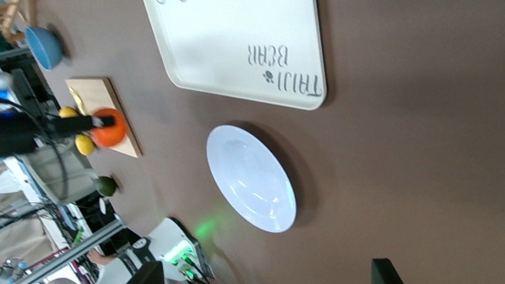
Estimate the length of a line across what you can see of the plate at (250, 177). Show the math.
Real span ~ 21.7 cm
Edges: (215, 128), (287, 228)
Apparent span = sqrt((287 - 215)**2 + (228 - 128)**2) = 123 px
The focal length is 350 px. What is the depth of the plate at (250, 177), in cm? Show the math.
Depth = focal length * real span / apparent span = 350 * 21.7 / 123 = 61.7 cm
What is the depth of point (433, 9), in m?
0.334
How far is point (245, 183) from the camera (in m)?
0.684
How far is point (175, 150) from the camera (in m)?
0.863
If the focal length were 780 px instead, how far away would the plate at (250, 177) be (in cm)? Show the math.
Depth = focal length * real span / apparent span = 780 * 21.7 / 123 = 137.6 cm
